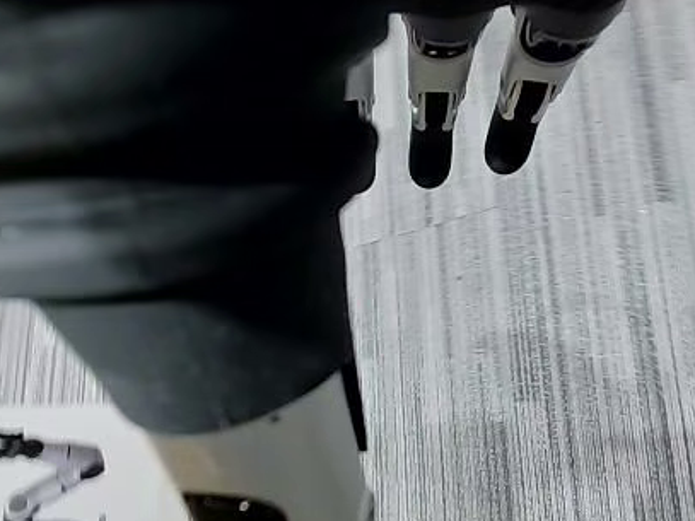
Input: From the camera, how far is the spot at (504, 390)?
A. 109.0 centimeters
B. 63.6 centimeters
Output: B
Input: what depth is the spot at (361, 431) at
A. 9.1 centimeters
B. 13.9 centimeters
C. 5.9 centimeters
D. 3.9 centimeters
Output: A
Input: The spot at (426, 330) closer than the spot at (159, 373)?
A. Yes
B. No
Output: B
